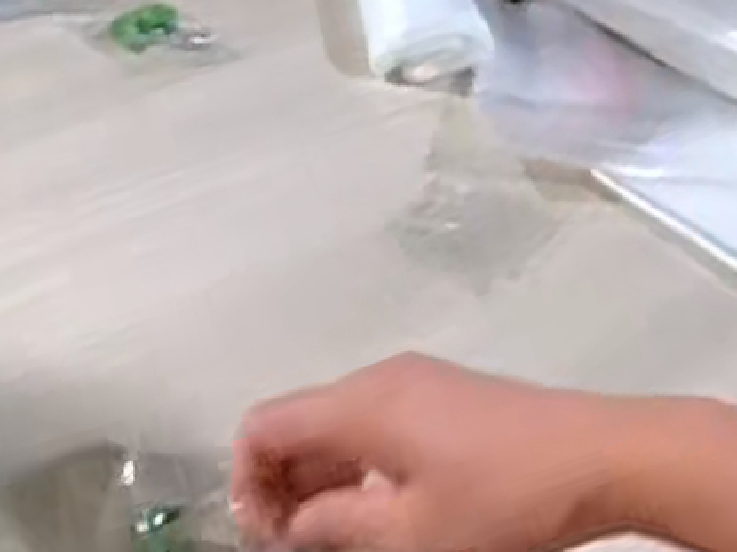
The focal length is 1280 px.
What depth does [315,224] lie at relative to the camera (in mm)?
612

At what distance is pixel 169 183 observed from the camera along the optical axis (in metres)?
0.637

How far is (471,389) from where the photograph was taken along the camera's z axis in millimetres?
383

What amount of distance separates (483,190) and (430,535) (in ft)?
0.903

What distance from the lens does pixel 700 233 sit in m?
0.619

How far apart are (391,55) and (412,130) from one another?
47mm

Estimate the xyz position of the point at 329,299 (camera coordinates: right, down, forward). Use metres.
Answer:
(-0.017, 0.010, 0.567)

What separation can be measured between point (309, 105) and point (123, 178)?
11.2cm

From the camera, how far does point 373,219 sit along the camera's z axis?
610 millimetres

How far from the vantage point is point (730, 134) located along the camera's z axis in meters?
0.684

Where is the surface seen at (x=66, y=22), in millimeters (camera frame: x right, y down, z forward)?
(-168, -142, 701)

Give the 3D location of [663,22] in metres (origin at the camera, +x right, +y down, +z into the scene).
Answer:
(0.154, -0.133, 0.668)

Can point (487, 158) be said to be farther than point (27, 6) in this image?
No

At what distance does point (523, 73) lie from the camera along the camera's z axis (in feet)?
2.300

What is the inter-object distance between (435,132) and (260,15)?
152 millimetres

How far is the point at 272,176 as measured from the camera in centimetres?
64.6

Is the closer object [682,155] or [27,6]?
[682,155]

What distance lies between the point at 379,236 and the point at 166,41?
18.9 centimetres

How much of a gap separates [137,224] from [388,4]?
0.701ft

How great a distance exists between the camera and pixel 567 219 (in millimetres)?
619
